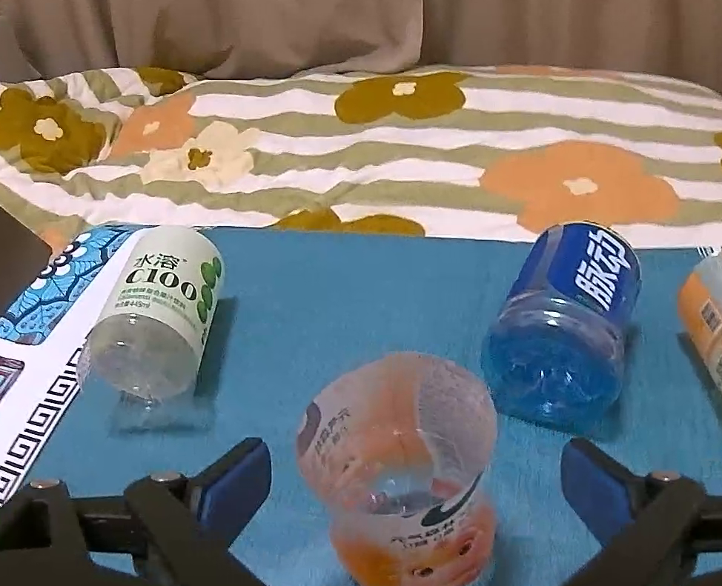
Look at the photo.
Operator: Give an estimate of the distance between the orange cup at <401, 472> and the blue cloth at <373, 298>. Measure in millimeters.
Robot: 216
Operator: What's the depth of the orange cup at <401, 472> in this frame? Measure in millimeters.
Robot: 124
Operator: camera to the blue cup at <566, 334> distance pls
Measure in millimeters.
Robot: 215
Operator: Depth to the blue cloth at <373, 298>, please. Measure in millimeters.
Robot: 337
